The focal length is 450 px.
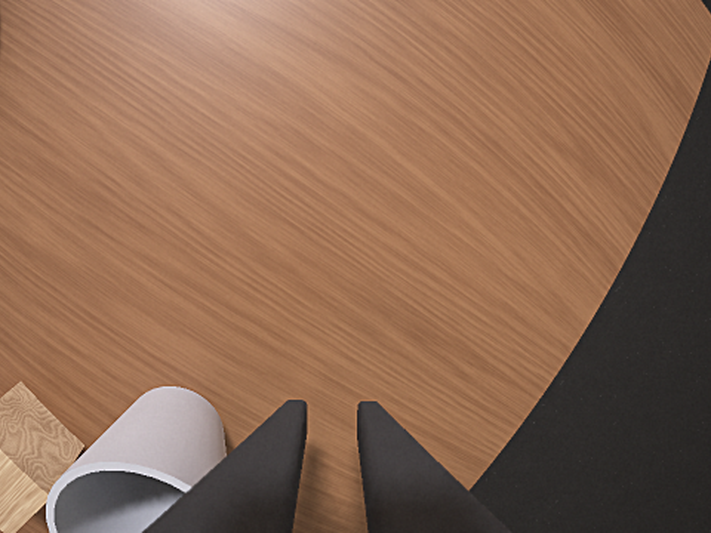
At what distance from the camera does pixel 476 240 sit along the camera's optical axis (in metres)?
0.201

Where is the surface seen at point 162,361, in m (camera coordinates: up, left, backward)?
(-0.042, 0.085, -0.181)

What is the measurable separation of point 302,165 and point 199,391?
10.9 centimetres

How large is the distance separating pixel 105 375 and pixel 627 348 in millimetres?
1247

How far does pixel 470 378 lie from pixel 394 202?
0.309ft

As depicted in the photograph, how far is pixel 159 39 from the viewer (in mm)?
160

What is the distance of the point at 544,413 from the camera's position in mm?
1032

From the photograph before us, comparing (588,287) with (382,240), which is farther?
(588,287)

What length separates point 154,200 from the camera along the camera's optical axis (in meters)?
0.171

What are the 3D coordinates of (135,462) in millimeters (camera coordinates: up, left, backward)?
(-56, 62, -108)

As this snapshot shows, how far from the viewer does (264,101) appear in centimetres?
17.4

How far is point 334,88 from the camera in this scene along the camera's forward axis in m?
0.178

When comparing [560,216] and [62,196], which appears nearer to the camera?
[62,196]

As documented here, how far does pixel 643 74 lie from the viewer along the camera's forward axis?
0.684 ft

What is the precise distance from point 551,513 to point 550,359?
1222 millimetres

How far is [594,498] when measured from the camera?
114.1 centimetres
